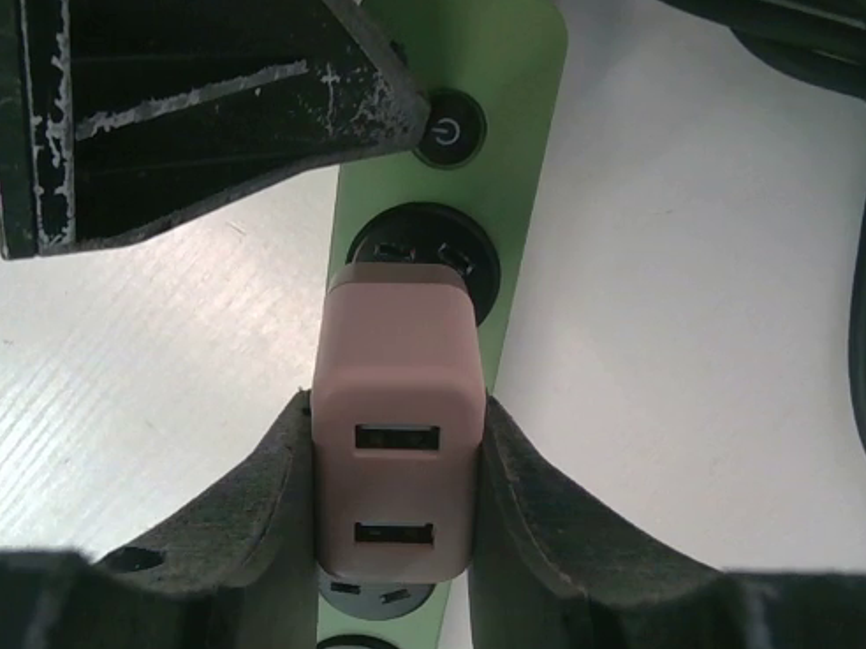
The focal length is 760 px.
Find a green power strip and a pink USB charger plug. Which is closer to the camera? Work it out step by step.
Green power strip: at (481, 34), depth ~ 16.1 cm
Pink USB charger plug: at (398, 377), depth ~ 11.3 cm
Depths: 11.3 < 16.1
Closer to the camera: pink USB charger plug
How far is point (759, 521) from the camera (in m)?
0.24
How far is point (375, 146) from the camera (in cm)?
15.3
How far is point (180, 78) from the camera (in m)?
0.12
